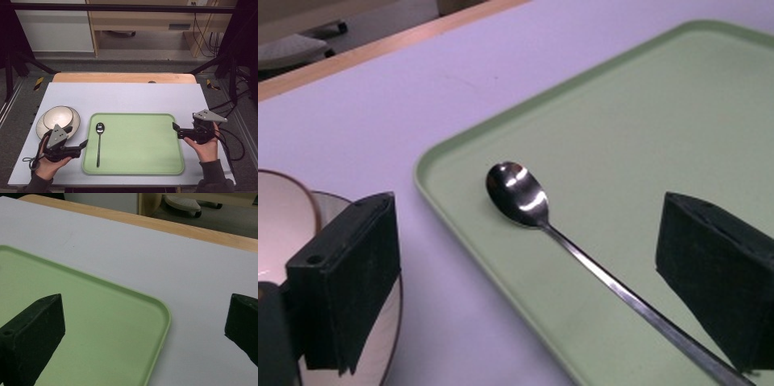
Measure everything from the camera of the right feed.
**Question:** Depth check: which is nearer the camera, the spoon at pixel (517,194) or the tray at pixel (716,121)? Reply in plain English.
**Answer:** The spoon is the nearer one.

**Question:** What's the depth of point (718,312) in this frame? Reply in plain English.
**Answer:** Somewhere near 0.078 m.

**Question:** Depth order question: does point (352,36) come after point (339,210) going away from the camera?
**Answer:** yep

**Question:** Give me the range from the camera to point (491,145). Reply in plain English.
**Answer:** Maybe 0.279 m.

